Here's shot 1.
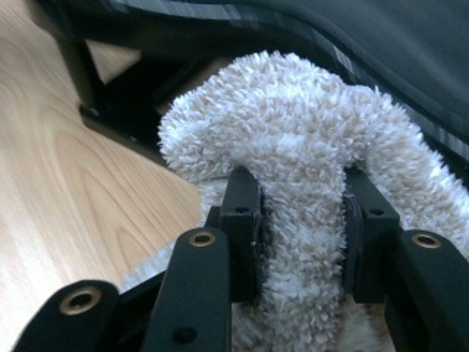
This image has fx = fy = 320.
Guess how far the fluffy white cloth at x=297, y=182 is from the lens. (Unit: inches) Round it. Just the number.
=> 3
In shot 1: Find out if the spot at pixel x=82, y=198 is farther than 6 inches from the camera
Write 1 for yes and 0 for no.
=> 1
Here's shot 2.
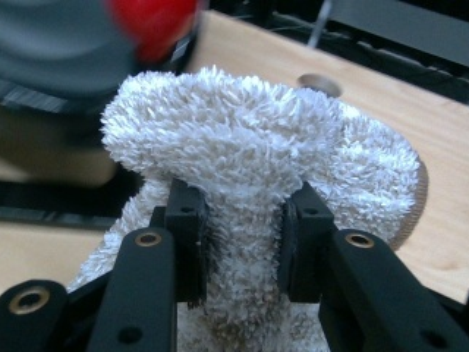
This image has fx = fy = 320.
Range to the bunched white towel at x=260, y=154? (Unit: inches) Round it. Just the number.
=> 3
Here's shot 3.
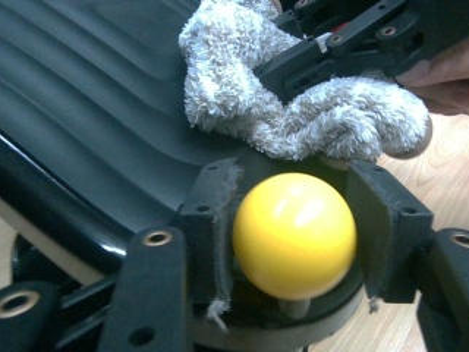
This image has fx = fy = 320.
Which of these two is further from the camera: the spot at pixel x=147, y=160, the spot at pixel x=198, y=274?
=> spot at pixel x=147, y=160
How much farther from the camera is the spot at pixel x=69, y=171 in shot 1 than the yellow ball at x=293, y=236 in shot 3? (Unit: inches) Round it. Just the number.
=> 5
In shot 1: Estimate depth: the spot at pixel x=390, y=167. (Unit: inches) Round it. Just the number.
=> 4
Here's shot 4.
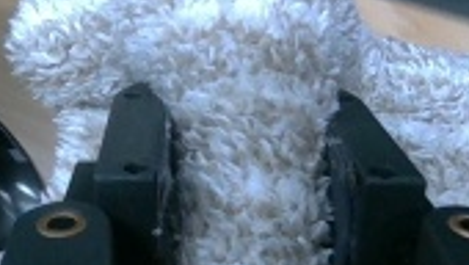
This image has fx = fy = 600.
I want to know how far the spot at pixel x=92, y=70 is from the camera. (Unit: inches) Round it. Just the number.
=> 5
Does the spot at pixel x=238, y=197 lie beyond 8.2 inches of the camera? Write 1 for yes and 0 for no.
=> 0
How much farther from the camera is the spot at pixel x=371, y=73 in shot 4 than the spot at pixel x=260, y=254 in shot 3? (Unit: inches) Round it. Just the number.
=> 2
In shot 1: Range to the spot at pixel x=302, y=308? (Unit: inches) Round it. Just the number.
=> 3
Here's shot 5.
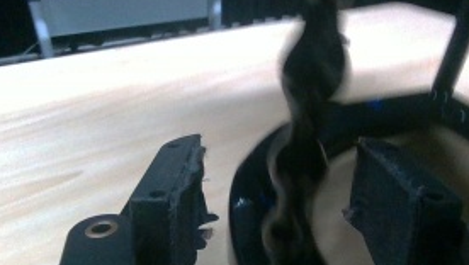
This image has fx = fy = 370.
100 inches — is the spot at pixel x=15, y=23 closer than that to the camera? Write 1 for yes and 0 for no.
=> 1
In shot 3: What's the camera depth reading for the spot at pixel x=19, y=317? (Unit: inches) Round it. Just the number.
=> 2
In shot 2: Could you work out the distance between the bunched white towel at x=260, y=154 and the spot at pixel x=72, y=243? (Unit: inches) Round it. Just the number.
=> 6
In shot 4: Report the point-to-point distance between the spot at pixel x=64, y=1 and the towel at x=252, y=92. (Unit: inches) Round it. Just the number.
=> 2
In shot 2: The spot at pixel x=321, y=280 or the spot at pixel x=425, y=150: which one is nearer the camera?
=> spot at pixel x=321, y=280
